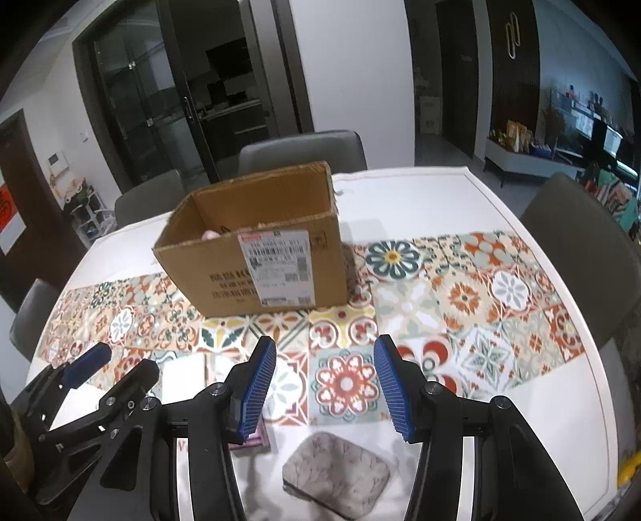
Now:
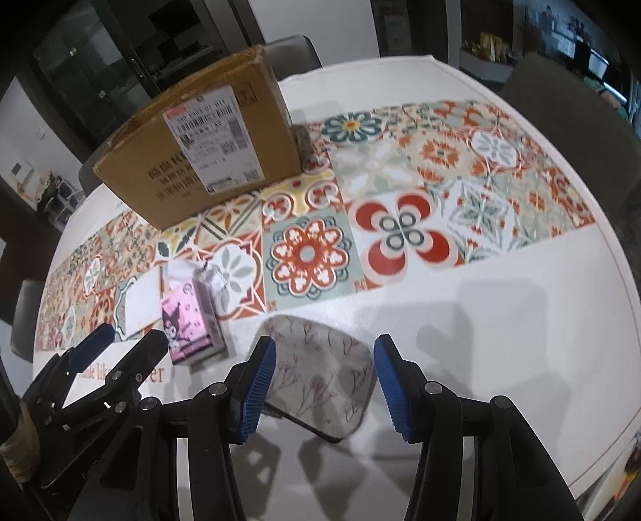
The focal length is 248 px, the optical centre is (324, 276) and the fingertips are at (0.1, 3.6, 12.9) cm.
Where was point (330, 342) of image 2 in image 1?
[361, 459]
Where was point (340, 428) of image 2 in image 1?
[357, 512]
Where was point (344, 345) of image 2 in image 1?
[371, 462]
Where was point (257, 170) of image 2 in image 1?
[311, 297]
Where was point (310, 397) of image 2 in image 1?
[338, 491]
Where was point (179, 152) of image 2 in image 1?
[245, 269]
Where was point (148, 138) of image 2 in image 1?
[217, 249]
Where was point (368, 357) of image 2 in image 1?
[386, 470]
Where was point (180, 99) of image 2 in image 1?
[257, 227]
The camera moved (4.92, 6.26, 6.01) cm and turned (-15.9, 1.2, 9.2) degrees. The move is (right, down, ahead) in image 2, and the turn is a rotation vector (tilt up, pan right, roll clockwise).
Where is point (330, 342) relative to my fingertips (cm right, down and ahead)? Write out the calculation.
Match in image 1: (361, 459)
Lens distortion: too large to triangulate
Estimated depth ~ 16.4 cm
Right of the camera = (x - centre x) * depth / focal length = (330 - 324) * 16.4 / 248 = 0.4 cm
Down from the camera = (y - centre y) * depth / focal length = (342 - 276) * 16.4 / 248 = 4.4 cm
Offset = (right, down, depth) - fingertips = (0.4, 4.4, 16.4) - (0.1, 3.6, 12.9) = (0.3, 0.8, 3.5) cm
Between the fingers? no
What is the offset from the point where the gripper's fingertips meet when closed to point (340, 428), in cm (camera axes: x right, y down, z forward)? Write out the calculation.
Match in image 1: (357, 512)
Lens distortion: too large to triangulate
Estimated depth ~ 15.2 cm
Right of the camera ~ 1.1 cm
Down from the camera ~ 10.8 cm
Offset = (right, down, depth) - fingertips = (1.1, 10.8, 15.2) - (0.1, 3.6, 12.9) = (1.0, 7.2, 2.3) cm
Between the fingers? no
